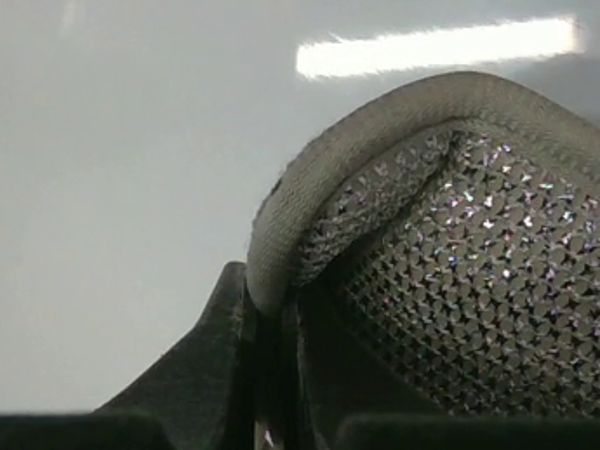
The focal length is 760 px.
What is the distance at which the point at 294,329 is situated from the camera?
10.7 centimetres

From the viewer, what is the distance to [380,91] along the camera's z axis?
136 millimetres

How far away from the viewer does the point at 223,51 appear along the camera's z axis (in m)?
0.154

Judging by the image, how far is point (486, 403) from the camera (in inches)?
4.47

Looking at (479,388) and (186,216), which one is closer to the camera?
(479,388)

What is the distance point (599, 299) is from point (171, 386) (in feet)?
0.186

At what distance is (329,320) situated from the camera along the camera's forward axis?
11.0cm

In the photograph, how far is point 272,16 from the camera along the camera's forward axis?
14.6 cm

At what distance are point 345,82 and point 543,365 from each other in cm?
6.2

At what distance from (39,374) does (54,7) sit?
10.5 centimetres

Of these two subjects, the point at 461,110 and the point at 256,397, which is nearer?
the point at 256,397

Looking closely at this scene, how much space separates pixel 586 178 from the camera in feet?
0.329

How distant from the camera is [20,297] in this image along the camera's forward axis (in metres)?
0.216

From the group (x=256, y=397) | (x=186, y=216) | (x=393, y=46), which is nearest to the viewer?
(x=256, y=397)

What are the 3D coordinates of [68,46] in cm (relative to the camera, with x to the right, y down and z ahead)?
(-5.6, -4.4, 18.1)

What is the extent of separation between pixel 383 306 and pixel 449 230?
0.017m

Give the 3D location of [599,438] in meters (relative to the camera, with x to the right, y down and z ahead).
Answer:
(0.014, 0.010, 0.035)

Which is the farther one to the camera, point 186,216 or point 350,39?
point 186,216

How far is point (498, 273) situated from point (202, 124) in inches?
3.11

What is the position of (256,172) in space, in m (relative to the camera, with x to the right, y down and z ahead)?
(-0.009, -0.011, 0.156)

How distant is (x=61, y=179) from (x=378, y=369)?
12.6cm

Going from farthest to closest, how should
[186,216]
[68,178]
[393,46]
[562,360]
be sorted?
[68,178]
[186,216]
[393,46]
[562,360]

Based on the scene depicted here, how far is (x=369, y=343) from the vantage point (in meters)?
0.120
